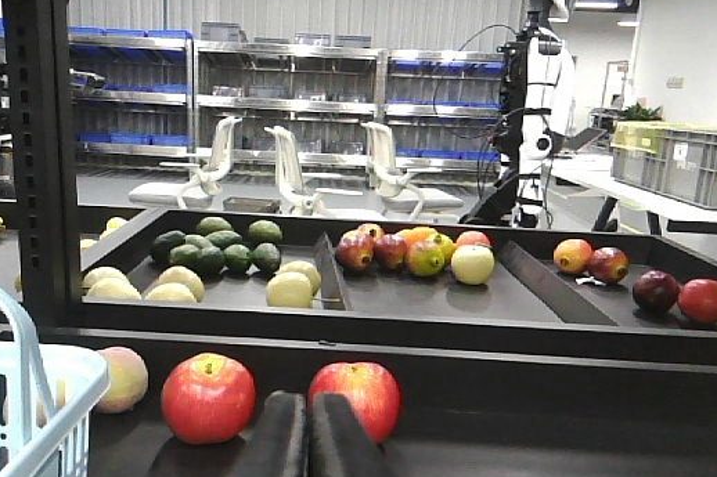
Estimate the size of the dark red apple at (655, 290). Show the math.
Real span ≈ 7.2 cm
Edges: (646, 310), (664, 273)
Apparent span = √((664 - 646)² + (310 - 273)²) = 41 px
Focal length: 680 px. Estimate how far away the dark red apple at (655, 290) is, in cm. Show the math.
Distance from the camera = focal length × real span / apparent span = 680 × 7.2 / 41 = 119.4 cm
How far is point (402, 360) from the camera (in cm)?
81.6
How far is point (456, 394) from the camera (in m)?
0.83
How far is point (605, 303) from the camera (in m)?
1.27
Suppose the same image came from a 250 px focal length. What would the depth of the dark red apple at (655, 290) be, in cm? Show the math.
Distance from the camera = focal length × real span / apparent span = 250 × 7.2 / 41 = 43.9 cm
